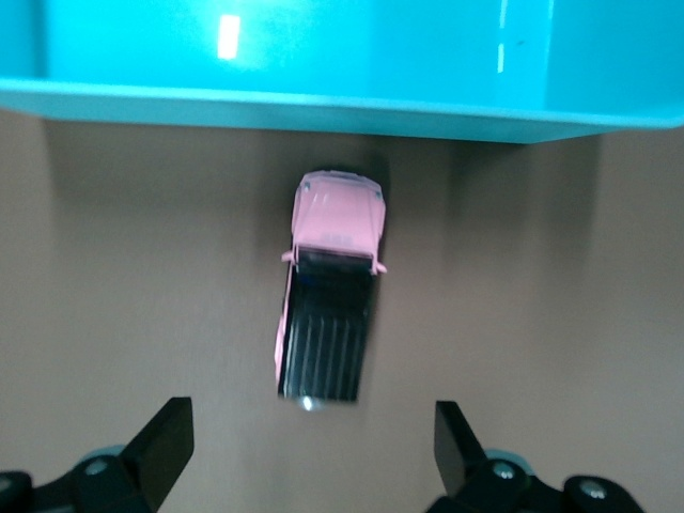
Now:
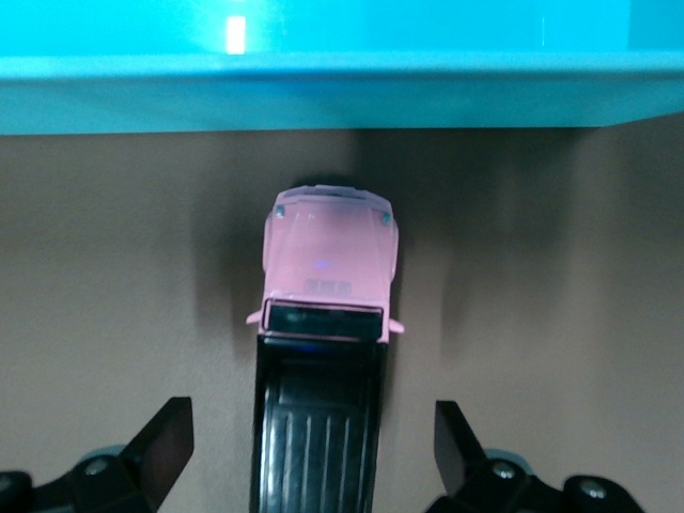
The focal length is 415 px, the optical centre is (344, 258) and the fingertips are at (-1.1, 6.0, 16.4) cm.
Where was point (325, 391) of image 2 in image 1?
[335, 301]
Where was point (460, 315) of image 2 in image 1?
[425, 268]
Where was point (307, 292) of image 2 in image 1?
[323, 241]
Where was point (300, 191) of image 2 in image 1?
[320, 174]
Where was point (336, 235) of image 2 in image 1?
[344, 205]
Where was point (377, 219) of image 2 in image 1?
[372, 196]
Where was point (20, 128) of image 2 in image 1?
[112, 119]
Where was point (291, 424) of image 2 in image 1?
[310, 323]
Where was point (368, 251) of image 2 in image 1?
[364, 217]
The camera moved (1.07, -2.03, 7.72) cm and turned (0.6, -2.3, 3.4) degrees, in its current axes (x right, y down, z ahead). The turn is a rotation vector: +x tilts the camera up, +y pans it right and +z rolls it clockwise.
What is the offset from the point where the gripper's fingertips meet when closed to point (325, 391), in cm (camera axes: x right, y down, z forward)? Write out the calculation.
Match in image 1: (335, 301)
Lens distortion: small
Without the rotation = (335, 301) rotated by (-0.6, 2.3, -3.4) degrees = (354, 305)
Parallax in y = 305 − 391 = -86 px
Pixels from centre = 305 − 258 = 47 px
Depth = (focal length × move down − pixels from centre × move ahead) / parallax = (415 × (-2.03) − 47 × 7.72) / (-86) = (-842.45 − 362.84) / (-86) = -1205.29 / (-86) = 14.0 cm
Right of the camera = (x − centre x) × depth / focal length = (325 − 344) × 14.0 / 415 = -0.6 cm
Down from the camera = (y − centre y) × depth / focal length = (391 − 258) × 14.0 / 415 = 4.5 cm
Offset = (right, down, depth) − fingertips = (-0.6, 4.5, 14.0) − (-1.1, 6.0, 16.4) = (0.5, -1.5, -2.4) cm
Would the fingertips close on that exact spot? maybe
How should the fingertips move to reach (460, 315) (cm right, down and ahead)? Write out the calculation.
Match in image 1: (425, 268)
Lens distortion: small
Without the rotation = (425, 268) rotated by (-0.6, 2.3, -3.4) degrees = (443, 267)
Parallax in y = 267 − 315 = -48 px
Pixels from centre = 267 − 258 = 9 px
Depth = (focal length × move down − pixels from centre × move ahead) / parallax = (415 × (-2.03) − 9 × 7.72) / (-48) = (-842.45 − 69.48) / (-48) = -911.93 / (-48) = 19.0 cm
Right of the camera = (x − centre x) × depth / focal length = (460 − 344) × 19.0 / 415 = 5.3 cm
Down from the camera = (y − centre y) × depth / focal length = (315 − 258) × 19.0 / 415 = 2.6 cm
Offset = (right, down, depth) − fingertips = (5.3, 2.6, 19.0) − (-1.1, 6.0, 16.4) = (6.4, -3.4, 2.6) cm
Would the fingertips close on that exact spot? no
